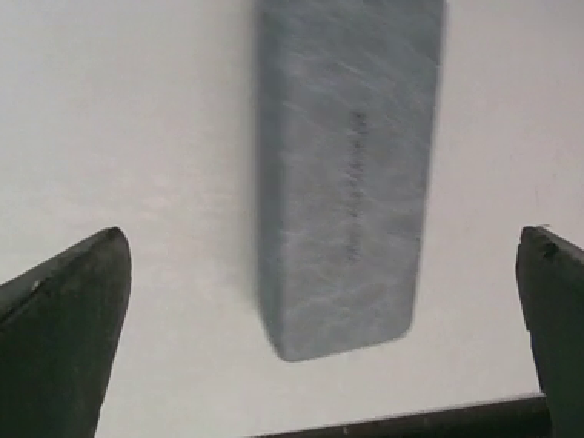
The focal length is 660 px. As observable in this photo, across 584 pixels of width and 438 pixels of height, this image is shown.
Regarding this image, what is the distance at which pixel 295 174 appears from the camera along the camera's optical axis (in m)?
0.251

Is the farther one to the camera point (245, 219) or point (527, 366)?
point (527, 366)

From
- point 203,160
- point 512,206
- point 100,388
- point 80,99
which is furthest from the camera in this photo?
point 512,206

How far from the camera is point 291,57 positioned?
228 millimetres

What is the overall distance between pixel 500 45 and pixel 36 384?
10.11 inches

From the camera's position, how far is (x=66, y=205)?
26.5 centimetres

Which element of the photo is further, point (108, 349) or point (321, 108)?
point (321, 108)

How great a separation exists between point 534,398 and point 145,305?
10.66 inches

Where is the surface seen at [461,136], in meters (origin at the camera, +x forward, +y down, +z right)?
(0.312, -0.040, 0.082)

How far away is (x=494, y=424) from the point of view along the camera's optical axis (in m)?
0.429

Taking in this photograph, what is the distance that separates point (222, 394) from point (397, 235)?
125 millimetres

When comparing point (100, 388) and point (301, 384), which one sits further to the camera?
point (301, 384)

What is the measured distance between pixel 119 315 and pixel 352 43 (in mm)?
135

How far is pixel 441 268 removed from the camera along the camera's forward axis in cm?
34.7

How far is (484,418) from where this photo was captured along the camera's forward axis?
422mm

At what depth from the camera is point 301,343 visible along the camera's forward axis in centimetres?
29.1

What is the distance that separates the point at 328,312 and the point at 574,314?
17.9 cm

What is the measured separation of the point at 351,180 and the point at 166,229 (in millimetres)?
82

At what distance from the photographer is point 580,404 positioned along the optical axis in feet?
0.367

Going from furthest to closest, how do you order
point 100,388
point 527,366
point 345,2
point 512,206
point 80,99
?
point 527,366, point 512,206, point 80,99, point 345,2, point 100,388

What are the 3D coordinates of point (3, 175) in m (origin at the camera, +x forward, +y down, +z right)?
(0.252, -0.017, -0.107)

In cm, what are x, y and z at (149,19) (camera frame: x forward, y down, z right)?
(24.1, -7.4, -5.2)

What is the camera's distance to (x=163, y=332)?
0.309m
